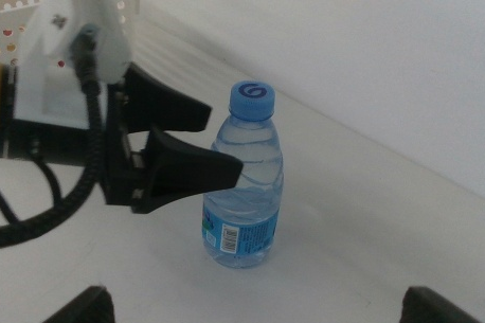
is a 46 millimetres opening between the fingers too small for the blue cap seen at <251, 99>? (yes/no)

No

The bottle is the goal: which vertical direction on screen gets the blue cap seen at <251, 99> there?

down

